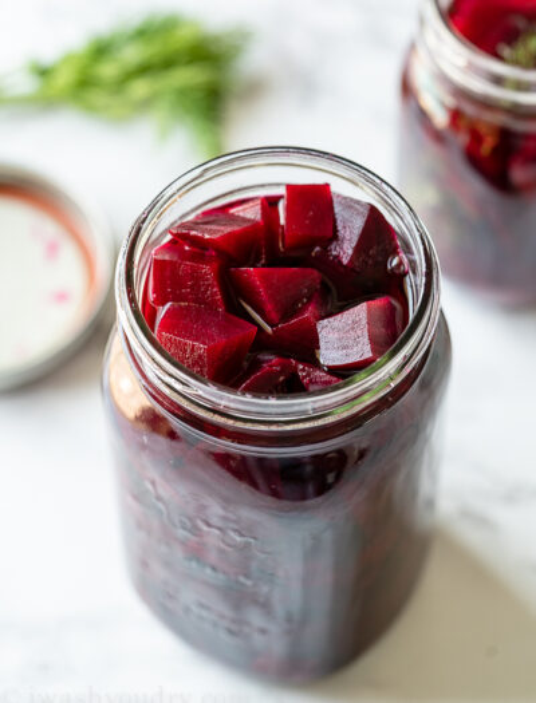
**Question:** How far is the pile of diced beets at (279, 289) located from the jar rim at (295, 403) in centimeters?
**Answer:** Around 4.3 centimeters

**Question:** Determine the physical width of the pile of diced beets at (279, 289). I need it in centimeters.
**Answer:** Around 7.1 centimeters

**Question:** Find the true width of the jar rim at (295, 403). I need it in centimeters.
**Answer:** Around 8.2 centimeters

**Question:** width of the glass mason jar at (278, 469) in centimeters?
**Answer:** Around 8.8 centimeters

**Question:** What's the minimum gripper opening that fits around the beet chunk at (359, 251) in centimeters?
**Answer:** Around 2.4 centimeters

